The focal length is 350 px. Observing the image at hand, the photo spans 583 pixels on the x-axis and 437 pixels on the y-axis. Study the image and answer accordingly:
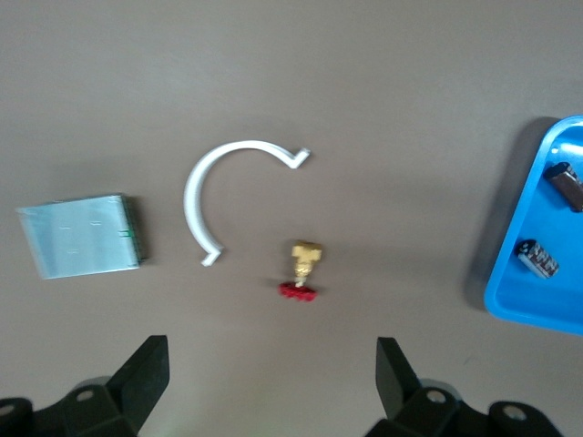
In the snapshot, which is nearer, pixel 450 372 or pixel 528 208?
pixel 528 208

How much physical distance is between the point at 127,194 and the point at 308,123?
0.26 metres

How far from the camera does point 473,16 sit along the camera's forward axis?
1.316 feet

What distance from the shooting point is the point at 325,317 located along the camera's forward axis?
1.660 ft

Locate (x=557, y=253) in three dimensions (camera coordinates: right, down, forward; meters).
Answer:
(0.352, 0.042, 0.468)

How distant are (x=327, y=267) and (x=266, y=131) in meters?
0.20

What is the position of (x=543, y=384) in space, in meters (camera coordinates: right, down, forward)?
(0.371, 0.242, 0.522)

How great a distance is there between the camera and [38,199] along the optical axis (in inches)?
18.72

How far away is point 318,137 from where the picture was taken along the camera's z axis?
0.44 meters

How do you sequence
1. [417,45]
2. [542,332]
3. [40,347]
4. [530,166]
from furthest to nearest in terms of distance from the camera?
[40,347] → [542,332] → [530,166] → [417,45]

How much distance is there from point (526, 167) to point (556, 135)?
0.05 metres

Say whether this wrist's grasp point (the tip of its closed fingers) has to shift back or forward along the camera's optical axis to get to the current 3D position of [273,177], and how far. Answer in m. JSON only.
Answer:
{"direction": "forward", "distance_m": 0.293}

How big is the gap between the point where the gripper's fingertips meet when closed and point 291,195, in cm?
31.3

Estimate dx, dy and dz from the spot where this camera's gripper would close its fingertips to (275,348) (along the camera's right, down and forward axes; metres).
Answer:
(-0.018, 0.124, 0.358)

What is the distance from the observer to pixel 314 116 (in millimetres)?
435

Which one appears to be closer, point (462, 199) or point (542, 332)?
point (462, 199)

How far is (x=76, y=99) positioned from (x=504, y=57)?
20.60 inches

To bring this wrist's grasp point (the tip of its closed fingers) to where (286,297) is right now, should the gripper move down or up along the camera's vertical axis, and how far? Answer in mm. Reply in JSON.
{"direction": "down", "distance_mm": 44}

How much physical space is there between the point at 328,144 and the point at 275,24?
0.500 ft

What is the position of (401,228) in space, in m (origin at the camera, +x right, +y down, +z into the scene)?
(0.142, 0.009, 0.469)

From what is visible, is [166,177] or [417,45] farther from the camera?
[166,177]

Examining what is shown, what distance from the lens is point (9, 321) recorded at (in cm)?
52.5

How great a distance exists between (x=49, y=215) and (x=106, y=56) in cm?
20.9

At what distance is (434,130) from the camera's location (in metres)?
0.43

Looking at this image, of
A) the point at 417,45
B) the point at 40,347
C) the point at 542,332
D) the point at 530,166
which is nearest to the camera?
the point at 417,45

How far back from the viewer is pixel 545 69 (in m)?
0.41

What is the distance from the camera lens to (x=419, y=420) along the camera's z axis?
9.3 centimetres
